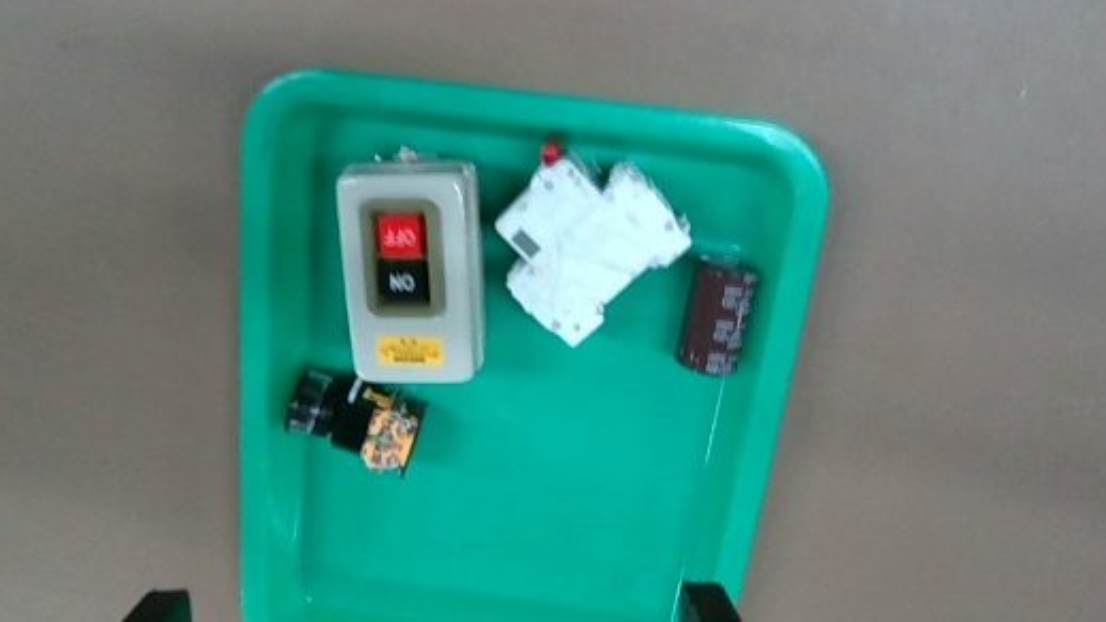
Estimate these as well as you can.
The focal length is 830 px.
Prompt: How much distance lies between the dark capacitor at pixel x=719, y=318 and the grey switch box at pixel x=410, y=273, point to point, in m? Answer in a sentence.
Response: My estimate is 0.141 m.

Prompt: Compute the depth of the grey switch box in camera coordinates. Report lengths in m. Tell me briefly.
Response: Somewhere near 0.359 m.

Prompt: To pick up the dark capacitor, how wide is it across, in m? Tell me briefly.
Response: 0.028 m or so.

